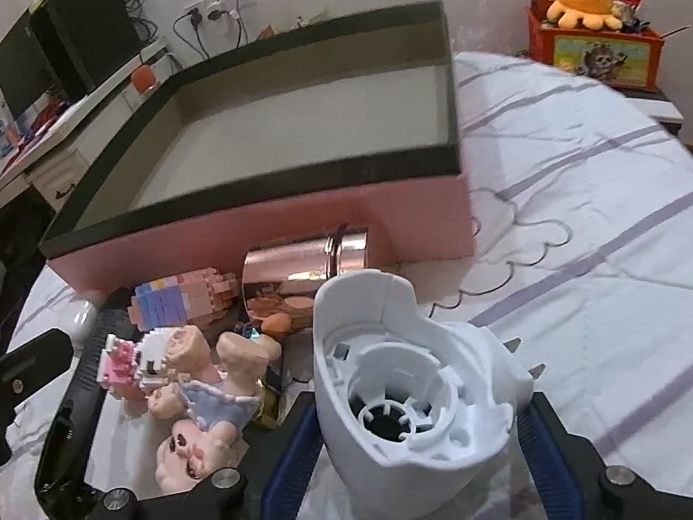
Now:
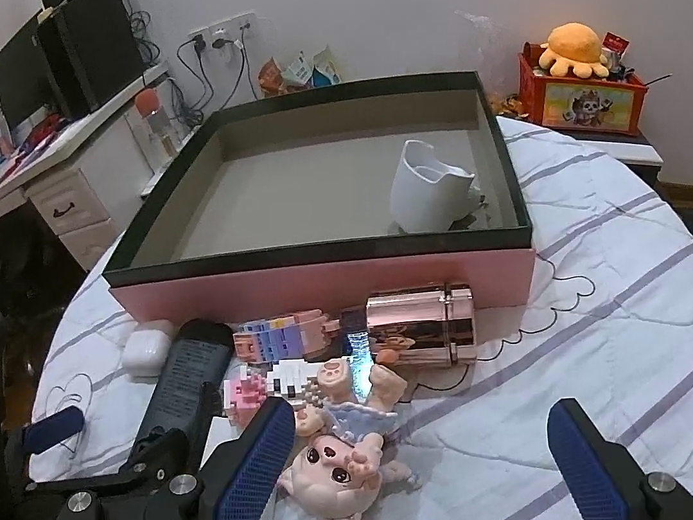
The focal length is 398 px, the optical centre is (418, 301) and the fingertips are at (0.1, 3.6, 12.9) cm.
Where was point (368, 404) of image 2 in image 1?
[220, 384]
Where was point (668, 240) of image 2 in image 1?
[677, 180]
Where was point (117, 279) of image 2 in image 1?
[51, 250]
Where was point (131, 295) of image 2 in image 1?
[64, 265]
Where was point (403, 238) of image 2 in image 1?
[292, 171]
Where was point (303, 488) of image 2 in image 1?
[160, 481]
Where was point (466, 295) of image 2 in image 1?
[360, 243]
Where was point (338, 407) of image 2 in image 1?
[187, 387]
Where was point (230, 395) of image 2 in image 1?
[105, 367]
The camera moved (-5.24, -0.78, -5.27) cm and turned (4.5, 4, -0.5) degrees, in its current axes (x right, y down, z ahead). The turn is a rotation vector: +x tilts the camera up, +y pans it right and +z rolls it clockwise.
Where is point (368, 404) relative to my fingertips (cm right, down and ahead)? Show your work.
In image 1: (220, 384)
Lens distortion: too large to triangulate
Depth by eye: about 16.3 cm
Right of the camera: about -2.1 cm
Down from the camera: about 4.4 cm
Offset = (right, down, depth) - fingertips = (-2.1, 4.4, 16.3) - (0.1, 3.6, 12.9) = (-2.2, 0.8, 3.4) cm
Between the fingers? no
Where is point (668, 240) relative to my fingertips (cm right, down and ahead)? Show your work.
In image 1: (677, 180)
Lens distortion: too large to triangulate
Depth by eye: about 25.2 cm
Right of the camera: about 18.7 cm
Down from the camera: about -4.5 cm
Offset = (right, down, depth) - fingertips = (18.7, -4.5, 25.2) - (0.1, 3.6, 12.9) = (18.6, -8.1, 12.3) cm
Between the fingers? no
